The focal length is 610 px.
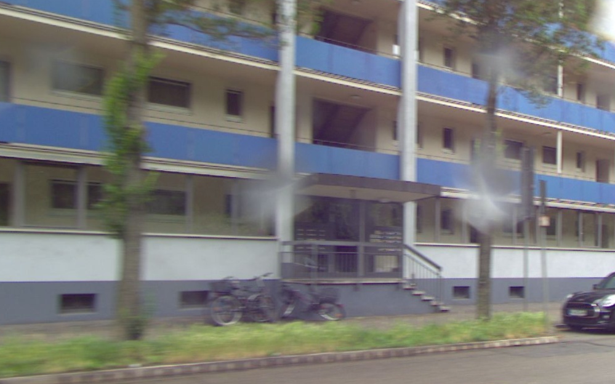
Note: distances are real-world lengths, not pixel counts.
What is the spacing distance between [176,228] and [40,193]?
298 cm

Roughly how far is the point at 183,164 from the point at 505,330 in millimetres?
8043

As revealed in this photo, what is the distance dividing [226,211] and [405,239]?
4.99 metres

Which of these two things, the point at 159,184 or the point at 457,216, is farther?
the point at 457,216

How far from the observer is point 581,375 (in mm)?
7336

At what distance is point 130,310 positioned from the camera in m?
9.18

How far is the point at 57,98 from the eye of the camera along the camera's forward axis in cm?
1473

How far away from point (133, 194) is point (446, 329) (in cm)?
597

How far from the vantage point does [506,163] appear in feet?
69.9

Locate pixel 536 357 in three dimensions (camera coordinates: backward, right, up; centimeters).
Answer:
(-884, 354, -244)

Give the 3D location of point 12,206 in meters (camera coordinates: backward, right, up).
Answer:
(-13.18, -5.88, -0.33)

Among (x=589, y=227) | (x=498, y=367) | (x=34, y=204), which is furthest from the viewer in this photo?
(x=589, y=227)

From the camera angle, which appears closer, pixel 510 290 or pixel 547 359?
pixel 547 359

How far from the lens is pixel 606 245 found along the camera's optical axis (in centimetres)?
2166

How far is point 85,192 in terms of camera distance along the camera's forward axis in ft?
50.4

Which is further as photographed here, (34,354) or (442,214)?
(442,214)

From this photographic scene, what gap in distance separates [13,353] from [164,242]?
19.6 feet

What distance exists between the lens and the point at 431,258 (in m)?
17.8

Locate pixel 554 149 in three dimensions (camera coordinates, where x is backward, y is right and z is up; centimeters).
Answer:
(-2074, 872, 150)

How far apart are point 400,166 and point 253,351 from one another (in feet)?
30.1

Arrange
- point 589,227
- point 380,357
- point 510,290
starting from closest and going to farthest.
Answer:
point 380,357 < point 510,290 < point 589,227

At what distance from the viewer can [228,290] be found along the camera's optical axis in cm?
1309

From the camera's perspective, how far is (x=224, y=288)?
42.9 feet
